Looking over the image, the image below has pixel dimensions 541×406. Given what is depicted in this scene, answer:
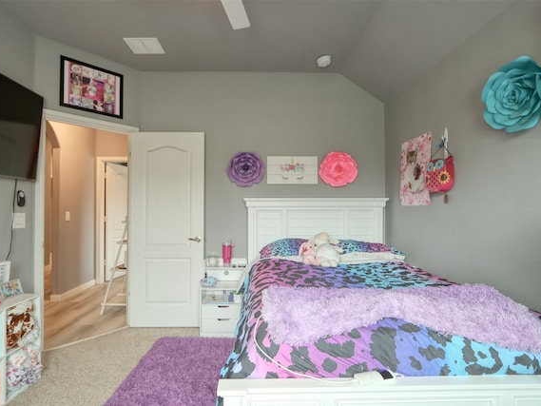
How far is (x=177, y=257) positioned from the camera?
287 centimetres

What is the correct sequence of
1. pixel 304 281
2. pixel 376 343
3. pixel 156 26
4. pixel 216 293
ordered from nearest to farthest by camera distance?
pixel 376 343 → pixel 304 281 → pixel 156 26 → pixel 216 293

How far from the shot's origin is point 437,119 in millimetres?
2190

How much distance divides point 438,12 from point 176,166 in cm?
245

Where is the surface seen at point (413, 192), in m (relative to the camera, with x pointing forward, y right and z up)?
(2.51, 1.25, 0.09)

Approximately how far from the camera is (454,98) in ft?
6.55

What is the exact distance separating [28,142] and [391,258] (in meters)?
3.05

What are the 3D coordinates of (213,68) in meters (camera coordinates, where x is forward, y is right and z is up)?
(2.94, -0.61, 1.42)

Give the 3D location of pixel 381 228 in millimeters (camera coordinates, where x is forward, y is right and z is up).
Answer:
(3021, 1176, -273)

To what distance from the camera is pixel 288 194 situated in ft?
9.97

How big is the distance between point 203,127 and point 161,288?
5.78 feet

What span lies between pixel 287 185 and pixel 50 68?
240 centimetres

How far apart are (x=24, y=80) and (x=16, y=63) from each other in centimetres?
12

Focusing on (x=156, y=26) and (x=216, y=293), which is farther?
(x=216, y=293)

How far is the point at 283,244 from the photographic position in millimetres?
2669

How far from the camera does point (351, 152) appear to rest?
3089mm

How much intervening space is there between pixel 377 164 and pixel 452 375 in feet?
7.66

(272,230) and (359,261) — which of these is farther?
(272,230)

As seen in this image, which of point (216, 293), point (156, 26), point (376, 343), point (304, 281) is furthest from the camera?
point (216, 293)

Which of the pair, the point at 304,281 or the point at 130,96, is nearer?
the point at 304,281

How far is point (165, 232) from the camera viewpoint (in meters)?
2.88

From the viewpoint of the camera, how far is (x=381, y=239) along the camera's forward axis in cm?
302

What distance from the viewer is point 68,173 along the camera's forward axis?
3.71m
